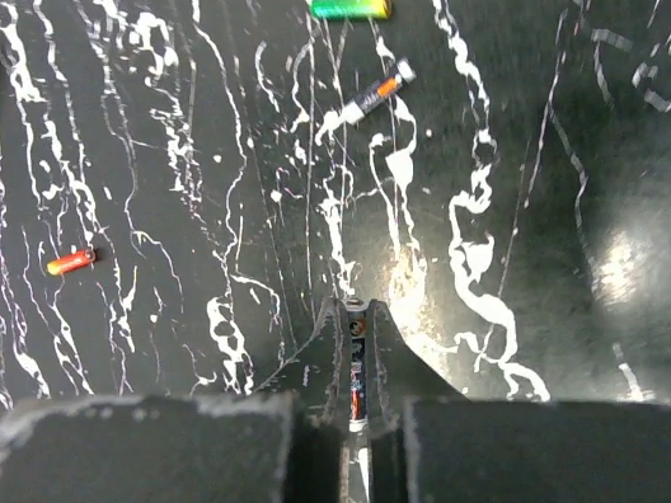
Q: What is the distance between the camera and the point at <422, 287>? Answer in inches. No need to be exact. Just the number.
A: 10
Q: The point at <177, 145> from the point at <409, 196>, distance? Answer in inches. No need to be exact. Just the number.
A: 6
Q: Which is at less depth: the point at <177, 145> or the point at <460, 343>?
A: point at <460, 343>
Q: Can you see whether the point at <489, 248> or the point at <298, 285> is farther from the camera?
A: point at <298, 285>
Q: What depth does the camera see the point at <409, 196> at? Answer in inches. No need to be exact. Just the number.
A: 10
